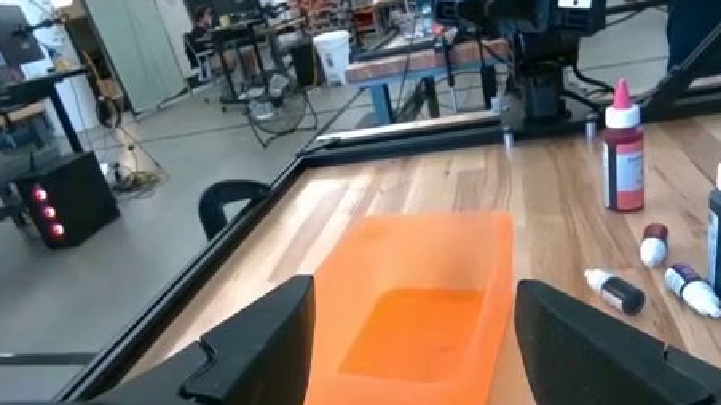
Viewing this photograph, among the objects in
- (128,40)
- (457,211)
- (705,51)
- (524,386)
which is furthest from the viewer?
(128,40)

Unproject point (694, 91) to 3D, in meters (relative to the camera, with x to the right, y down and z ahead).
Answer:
(0.462, -0.153, 0.696)

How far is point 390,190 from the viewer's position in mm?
655

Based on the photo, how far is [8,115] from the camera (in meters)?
3.14

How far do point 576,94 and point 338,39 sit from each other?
420.9 centimetres

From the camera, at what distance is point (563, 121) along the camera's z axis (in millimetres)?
685

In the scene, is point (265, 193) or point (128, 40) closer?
point (265, 193)

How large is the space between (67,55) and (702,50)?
4.63 m

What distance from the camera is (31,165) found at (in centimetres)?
328.5

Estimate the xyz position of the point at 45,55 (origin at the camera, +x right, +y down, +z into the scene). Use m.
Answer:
(-2.181, -1.021, 3.660)

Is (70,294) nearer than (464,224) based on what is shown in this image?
No

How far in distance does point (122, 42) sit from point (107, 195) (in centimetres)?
150.9

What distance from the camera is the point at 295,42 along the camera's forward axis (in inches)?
189.13

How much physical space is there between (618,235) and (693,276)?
0.10 meters

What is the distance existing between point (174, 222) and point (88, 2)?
209.3cm

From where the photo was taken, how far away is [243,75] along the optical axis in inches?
184.70

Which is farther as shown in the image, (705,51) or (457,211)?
(705,51)

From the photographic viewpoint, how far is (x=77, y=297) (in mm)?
2565

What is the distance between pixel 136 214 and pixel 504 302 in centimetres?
352.9

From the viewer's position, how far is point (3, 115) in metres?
3.09

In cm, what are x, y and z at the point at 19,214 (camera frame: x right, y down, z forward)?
(-234.8, 8.5, 362.4)

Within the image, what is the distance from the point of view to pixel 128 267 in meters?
2.74

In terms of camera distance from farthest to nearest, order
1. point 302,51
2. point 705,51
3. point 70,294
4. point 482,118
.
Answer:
point 302,51 → point 70,294 → point 482,118 → point 705,51
